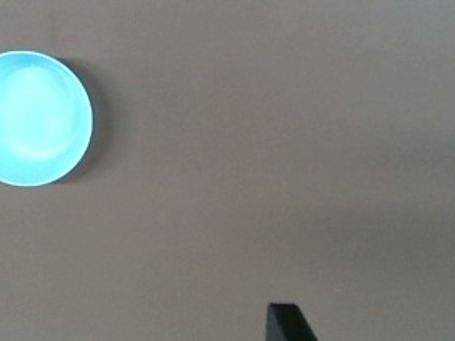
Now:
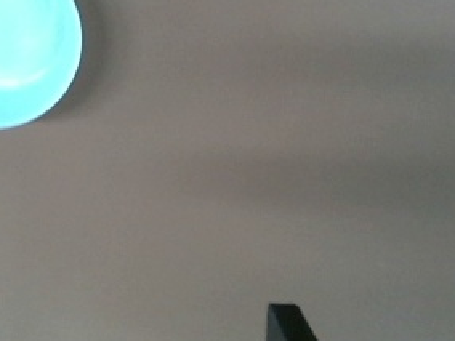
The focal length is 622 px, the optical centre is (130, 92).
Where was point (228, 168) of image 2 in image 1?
[206, 217]
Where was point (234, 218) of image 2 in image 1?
[213, 257]
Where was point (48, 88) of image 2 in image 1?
[68, 157]
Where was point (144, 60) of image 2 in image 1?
[139, 134]
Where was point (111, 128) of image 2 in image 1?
[116, 188]
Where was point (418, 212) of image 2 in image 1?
[357, 247]
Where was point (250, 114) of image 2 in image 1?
[220, 173]
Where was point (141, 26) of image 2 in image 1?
[136, 110]
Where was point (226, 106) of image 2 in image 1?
[201, 168]
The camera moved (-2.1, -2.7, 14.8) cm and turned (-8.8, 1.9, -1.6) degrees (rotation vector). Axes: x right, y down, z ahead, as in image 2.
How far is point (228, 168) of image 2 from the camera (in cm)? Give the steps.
In image 1: (206, 217)
Lens distortion: small
With the camera's turn undone = (206, 217) rotated by (8.8, -1.9, 1.6) degrees = (182, 121)
Disparity in y = 121 - 168 = -47 px
Pixels from centre = 121 - 92 = 29 px
Depth = (focal length · move down - pixels from centre · move ahead) / disparity = (622 · (-2.7) - 29 · 14.8) / (-47) = (-1679.4 - 429.2) / (-47) = -2108.6 / (-47) = 44.9 cm
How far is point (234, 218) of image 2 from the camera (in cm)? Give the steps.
In image 1: (213, 257)
Lens distortion: small
With the camera's turn undone = (213, 257) rotated by (8.8, -1.9, 1.6) degrees = (187, 159)
Disparity in y = 159 - 218 = -59 px
Pixels from centre = 159 - 92 = 67 px
Depth = (focal length · move down - pixels from centre · move ahead) / disparity = (622 · (-2.7) - 67 · 14.8) / (-59) = (-1679.4 - 991.6) / (-59) = -2671 / (-59) = 45.3 cm
